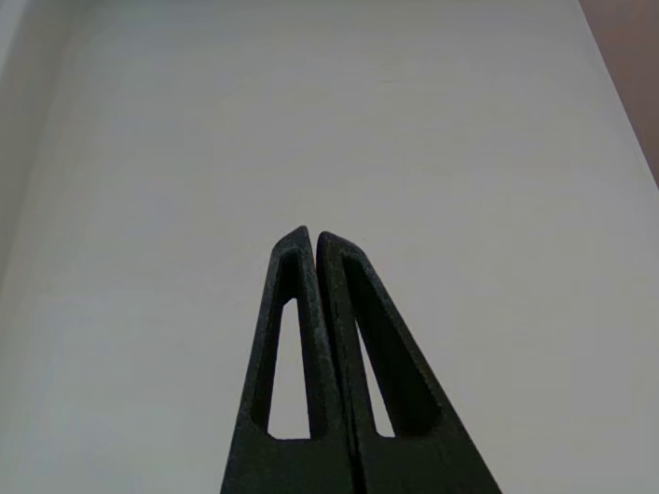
Of the point at (522, 159) and the point at (166, 341), the lower depth value goes to the point at (166, 341).
The direct distance between the point at (359, 146) and the point at (265, 240) works out to 9.4 cm.
From the lens, the point at (488, 218) is about 36.4 cm away.
By my estimate, the point at (359, 146) is 38.8 cm from the camera.
The range from the camera to the point at (405, 192) is 37.0 cm.
